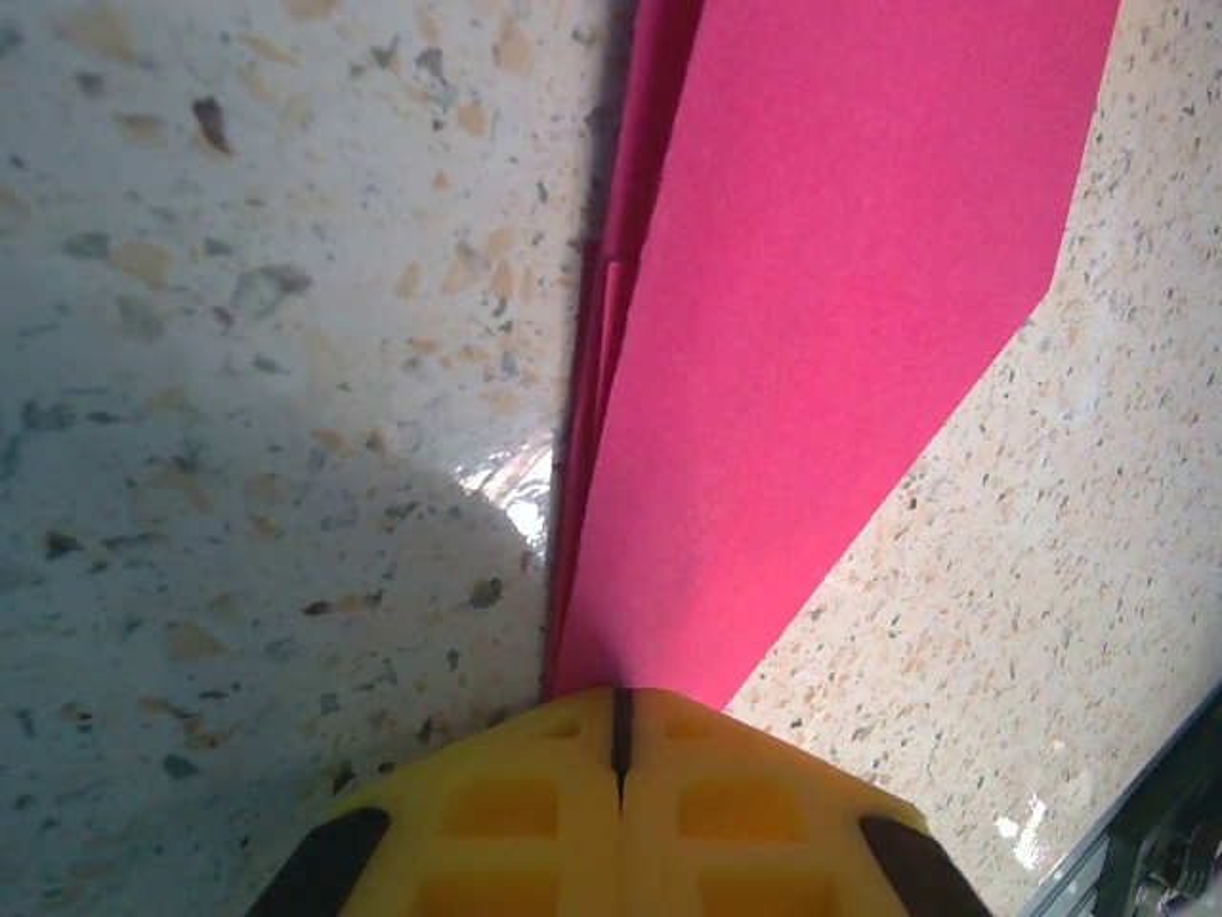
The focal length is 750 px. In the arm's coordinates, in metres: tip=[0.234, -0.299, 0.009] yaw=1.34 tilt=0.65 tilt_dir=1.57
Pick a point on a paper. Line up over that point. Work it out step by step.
Paper: at (821, 287)
Spot straight below the gripper: (611, 721)
Gap right in the picture ≈ 0.030 m
Gap up in the picture ≈ 0.052 m
Picture right, in the arm's axes = (cos(yaw), sin(yaw)) = (cos(1.34), sin(1.34)) = (0.229, 0.973)
Picture up, in the arm's axes = (-sin(yaw), cos(yaw)) = (-0.973, 0.229)
Move = gap right × picture right + gap up × picture up = 0.030 × (0.229, 0.973) + 0.052 × (-0.973, 0.229) = (-0.044, 0.041) m
Goal = tip + move = (0.234, -0.299) + (-0.044, 0.041) = (0.190, -0.258) m
Length of the move = √((-0.044)² + 0.041²) = 0.060 m
Lined up before moving (within 0.02 m)? 0.060 ≥ 0.02, so no
